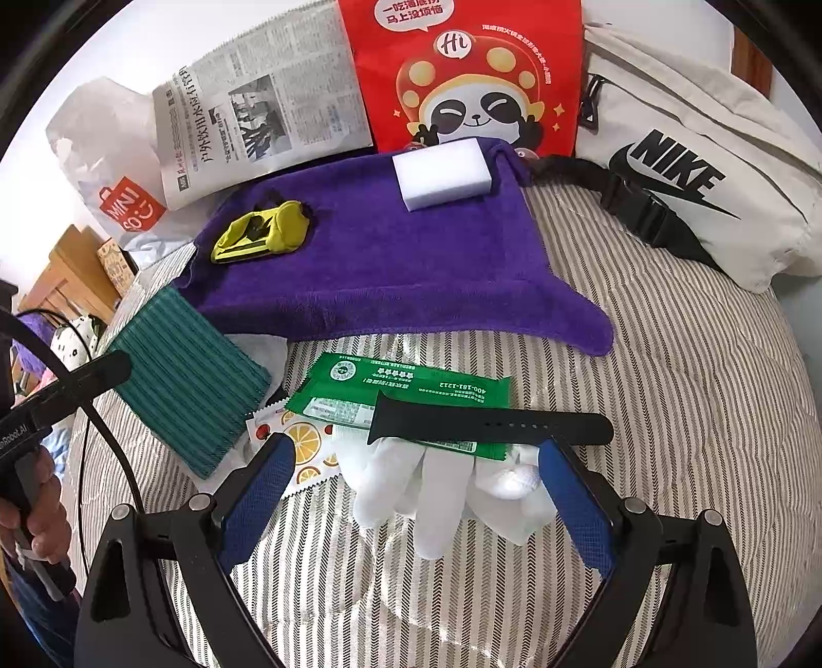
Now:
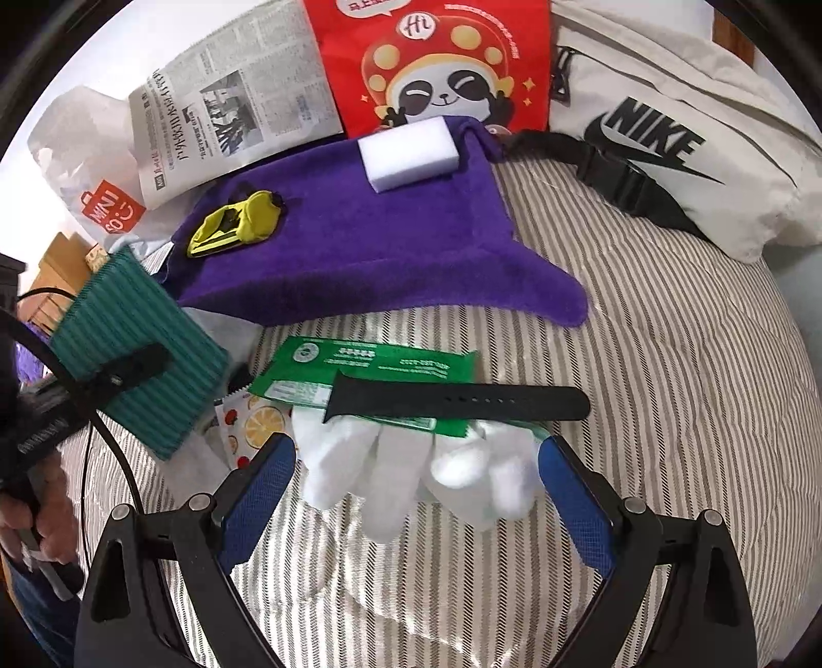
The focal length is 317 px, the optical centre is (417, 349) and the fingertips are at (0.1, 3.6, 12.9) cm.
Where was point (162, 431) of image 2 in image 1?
[191, 444]
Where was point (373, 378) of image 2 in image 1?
[414, 401]
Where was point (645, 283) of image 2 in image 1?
[663, 313]
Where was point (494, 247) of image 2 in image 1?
[529, 278]
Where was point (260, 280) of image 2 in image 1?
[291, 293]
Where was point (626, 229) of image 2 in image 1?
[646, 259]
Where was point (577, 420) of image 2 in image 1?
[601, 444]
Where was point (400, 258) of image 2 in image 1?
[438, 283]
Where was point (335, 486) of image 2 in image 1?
[382, 506]
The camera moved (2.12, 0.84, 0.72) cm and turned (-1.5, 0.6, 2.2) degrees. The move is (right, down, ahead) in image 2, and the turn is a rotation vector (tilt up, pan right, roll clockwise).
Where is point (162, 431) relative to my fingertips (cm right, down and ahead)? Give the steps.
Match in image 1: (191, 444)
Lens distortion: too large to triangulate
Depth: about 14.4 cm
Right of the camera: about -15.8 cm
Down from the camera: about 5.1 cm
Offset = (right, down, depth) - fingertips = (-15.8, 5.1, 14.4) - (0.1, 3.6, 12.9) = (-15.9, 1.5, 1.5) cm
Between the fingers? no
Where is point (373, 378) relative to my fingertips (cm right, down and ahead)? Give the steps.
Match in image 1: (414, 401)
Lens distortion: small
Without the rotation = (414, 401) rotated by (1.5, -0.6, -2.2) degrees = (413, 393)
Shift in x = 413 - 373 = 40 px
Pixels from centre = 413 - 417 = -4 px
Depth = (focal length * move right - pixels from centre * move ahead) / shift = (317 * 2.12 - (-4) * 0.72) / 40 = (672.04 - (-2.88)) / 40 = 674.92 / 40 = 16.9 cm
Right of the camera = (x - centre x) * depth / focal length = (373 - 417) * 16.9 / 317 = -2.3 cm
Down from the camera = (y - centre y) * depth / focal length = (378 - 349) * 16.9 / 317 = 1.5 cm
Offset = (right, down, depth) - fingertips = (-2.3, 1.5, 16.9) - (0.1, 3.6, 12.9) = (-2.4, -2.1, 4.0) cm
Between the fingers? no
